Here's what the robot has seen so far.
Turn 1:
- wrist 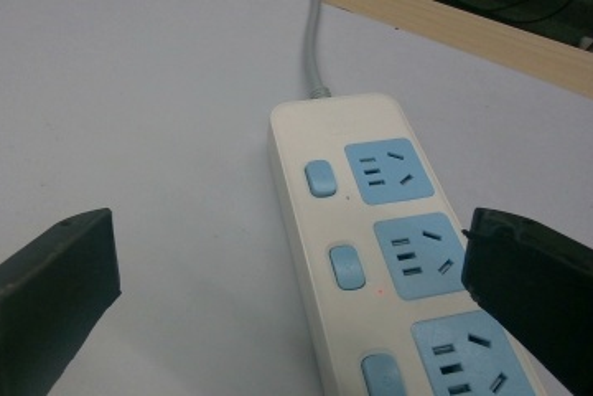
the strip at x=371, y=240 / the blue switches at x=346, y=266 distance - 1.7 cm.
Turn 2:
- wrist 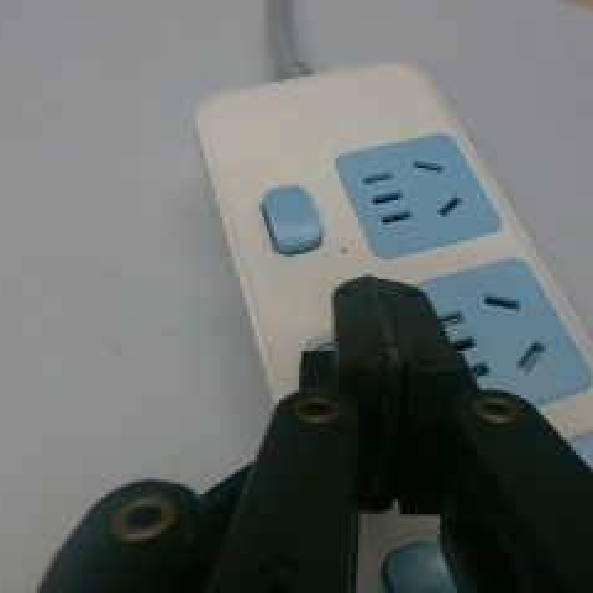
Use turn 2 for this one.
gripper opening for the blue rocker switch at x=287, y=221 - 1.2 cm.
